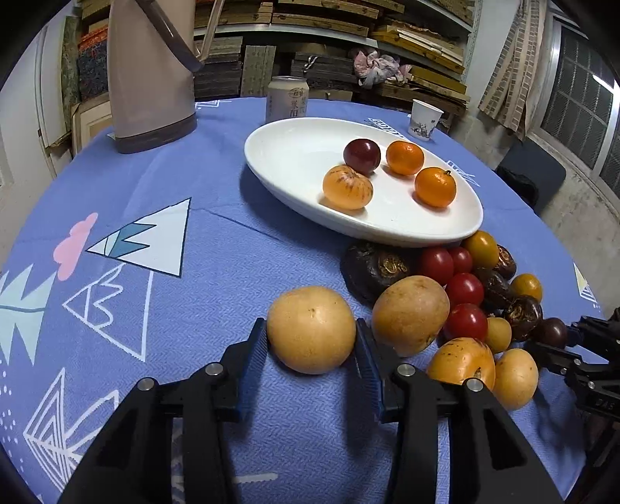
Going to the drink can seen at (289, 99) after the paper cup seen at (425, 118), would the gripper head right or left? left
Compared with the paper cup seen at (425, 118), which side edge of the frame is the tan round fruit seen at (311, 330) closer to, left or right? left
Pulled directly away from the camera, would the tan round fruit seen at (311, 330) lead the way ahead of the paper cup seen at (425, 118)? no
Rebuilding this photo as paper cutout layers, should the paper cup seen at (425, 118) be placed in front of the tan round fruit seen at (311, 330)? no
